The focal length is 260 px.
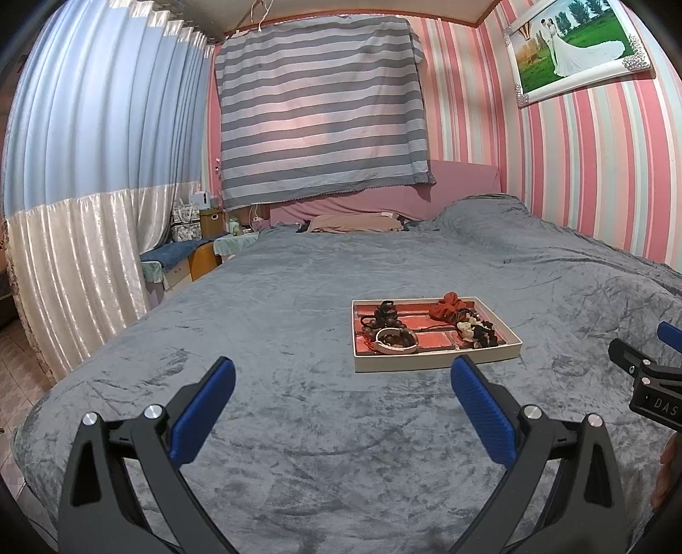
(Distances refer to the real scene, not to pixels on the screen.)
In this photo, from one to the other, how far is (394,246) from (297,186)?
109.3 centimetres

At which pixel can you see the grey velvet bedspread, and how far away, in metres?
[299,426], 0.318 metres

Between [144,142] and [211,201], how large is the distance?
2.904ft

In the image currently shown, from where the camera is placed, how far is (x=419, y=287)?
796 millimetres

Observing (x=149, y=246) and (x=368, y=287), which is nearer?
(x=368, y=287)

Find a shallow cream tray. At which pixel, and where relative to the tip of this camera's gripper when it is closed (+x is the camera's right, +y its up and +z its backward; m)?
[439,363], offset (0.171, -0.112, -0.289)

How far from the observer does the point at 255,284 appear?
86.2 cm

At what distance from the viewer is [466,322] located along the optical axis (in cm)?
55.6

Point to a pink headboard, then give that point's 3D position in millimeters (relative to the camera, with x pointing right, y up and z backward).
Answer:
(384, 200), at (336, 627, -2008)

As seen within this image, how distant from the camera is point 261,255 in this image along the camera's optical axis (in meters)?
1.221

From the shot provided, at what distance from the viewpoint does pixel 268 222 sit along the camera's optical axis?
2141 millimetres

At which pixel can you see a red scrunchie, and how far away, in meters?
(446, 306), 0.578 meters

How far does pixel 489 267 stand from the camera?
94.5 cm

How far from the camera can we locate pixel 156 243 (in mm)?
1751

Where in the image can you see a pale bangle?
(394, 345)

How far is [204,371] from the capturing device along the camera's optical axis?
42.2cm

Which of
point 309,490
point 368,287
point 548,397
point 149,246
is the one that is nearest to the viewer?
point 309,490

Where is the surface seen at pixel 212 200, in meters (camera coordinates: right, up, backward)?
(-1.191, 0.736, -2.141)

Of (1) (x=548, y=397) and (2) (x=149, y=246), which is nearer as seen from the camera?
(1) (x=548, y=397)

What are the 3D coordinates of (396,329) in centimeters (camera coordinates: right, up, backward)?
(10.6, -9.7, -49.8)

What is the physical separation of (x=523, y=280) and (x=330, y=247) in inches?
35.76

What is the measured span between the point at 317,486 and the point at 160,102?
241.8 cm
